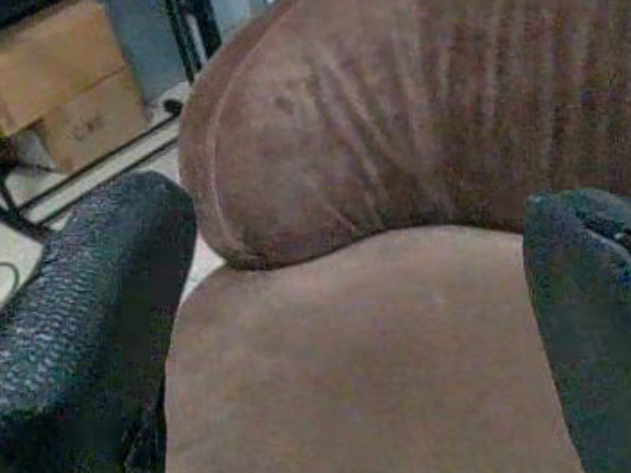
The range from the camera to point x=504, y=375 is 26.5in.
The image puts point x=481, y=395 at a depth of 25.9in.
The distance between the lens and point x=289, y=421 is 26.7in.
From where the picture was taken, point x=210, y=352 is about 31.3in away.
